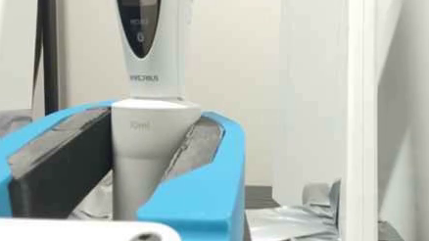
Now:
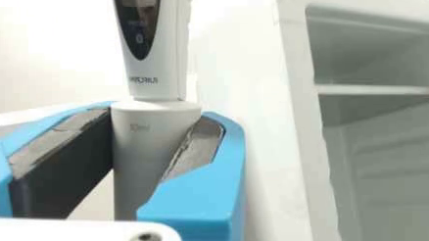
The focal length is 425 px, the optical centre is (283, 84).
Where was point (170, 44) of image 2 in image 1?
moved
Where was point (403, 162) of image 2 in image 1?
out of view
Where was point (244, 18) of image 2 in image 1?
out of view
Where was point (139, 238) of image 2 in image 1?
on the gripper
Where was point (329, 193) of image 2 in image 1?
out of view
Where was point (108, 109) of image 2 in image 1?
on the gripper
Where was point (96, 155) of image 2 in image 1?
on the gripper
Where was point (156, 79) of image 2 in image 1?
moved
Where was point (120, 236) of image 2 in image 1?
on the gripper
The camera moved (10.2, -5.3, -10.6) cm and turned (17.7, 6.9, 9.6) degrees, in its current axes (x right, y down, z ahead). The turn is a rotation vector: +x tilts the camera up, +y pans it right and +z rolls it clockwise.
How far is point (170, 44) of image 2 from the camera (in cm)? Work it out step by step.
In image 1: it moved, so can't triangulate
Depth ≈ 12.6 cm
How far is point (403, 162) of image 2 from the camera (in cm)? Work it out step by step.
In image 1: out of view, so can't triangulate
Depth ≈ 67.6 cm
